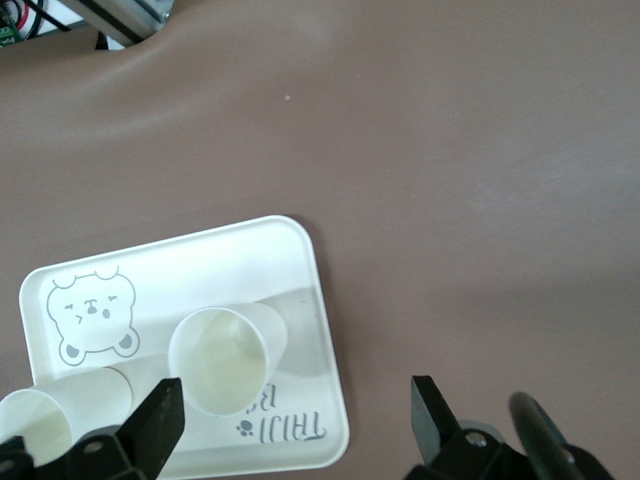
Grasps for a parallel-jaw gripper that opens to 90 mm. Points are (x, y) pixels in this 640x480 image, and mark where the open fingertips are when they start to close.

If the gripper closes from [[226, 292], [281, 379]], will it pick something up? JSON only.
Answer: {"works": true}

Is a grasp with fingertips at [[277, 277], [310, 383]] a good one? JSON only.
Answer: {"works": false, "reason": "slips"}

